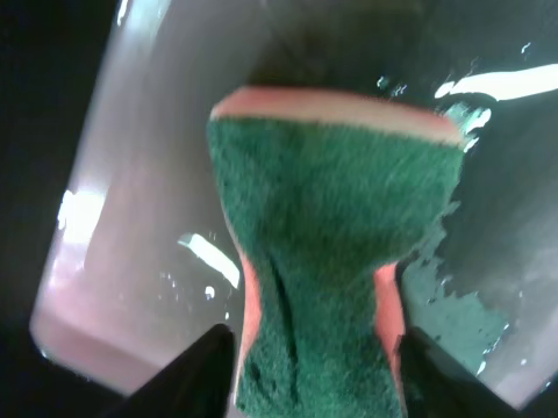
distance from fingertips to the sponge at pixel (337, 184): 43 millimeters
